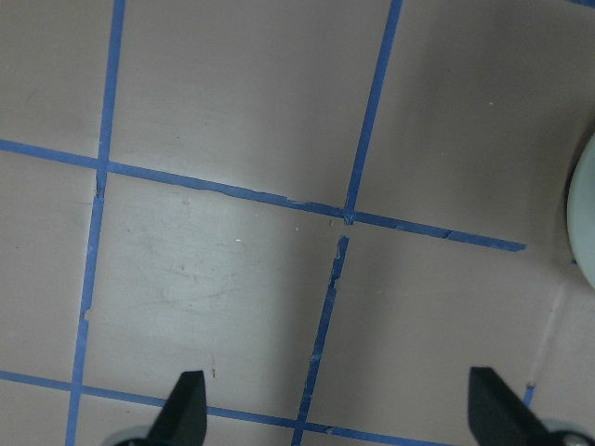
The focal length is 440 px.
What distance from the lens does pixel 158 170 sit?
0.411m

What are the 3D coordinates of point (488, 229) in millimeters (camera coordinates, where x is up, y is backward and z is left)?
(-6, -437, -184)

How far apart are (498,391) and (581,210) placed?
36.5 cm

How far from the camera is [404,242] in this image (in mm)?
437

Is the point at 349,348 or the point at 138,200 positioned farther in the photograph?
the point at 349,348

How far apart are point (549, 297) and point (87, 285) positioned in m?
0.480

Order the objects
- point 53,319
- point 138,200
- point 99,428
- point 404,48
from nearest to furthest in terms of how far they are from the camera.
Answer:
1. point 404,48
2. point 138,200
3. point 53,319
4. point 99,428

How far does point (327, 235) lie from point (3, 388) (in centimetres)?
39.1

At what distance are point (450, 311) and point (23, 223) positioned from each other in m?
0.438

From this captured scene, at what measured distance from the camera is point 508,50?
392mm

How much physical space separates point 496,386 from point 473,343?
37.7 centimetres

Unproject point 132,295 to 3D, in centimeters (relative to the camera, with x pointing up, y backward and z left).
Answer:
(-7.3, -44.3, 17.7)

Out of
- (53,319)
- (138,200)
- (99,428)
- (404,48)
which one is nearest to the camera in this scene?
(404,48)

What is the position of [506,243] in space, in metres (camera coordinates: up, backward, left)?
(-0.020, -0.441, -0.204)

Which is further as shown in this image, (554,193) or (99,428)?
(99,428)

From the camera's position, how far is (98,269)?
436 millimetres

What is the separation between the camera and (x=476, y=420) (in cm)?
13.1

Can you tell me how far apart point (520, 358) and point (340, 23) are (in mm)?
395

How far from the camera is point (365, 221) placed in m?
0.430

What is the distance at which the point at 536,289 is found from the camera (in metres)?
0.456

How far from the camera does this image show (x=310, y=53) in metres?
0.387

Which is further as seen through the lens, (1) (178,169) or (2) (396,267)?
(2) (396,267)

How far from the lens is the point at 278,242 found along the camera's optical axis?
433 mm
